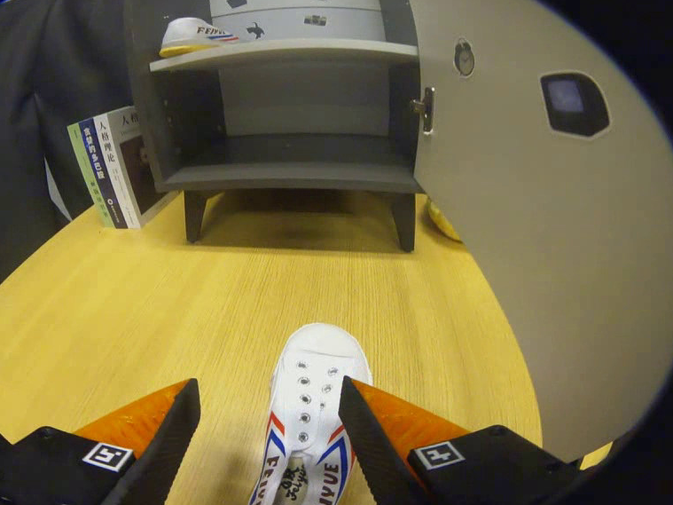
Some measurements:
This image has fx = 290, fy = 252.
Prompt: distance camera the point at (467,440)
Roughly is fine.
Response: Looks like 7 cm.

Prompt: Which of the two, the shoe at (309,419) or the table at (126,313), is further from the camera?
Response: Looks like the table.

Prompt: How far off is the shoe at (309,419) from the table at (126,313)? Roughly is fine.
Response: approx 25 cm

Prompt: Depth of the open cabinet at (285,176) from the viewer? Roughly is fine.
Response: Somewhere near 33 cm.

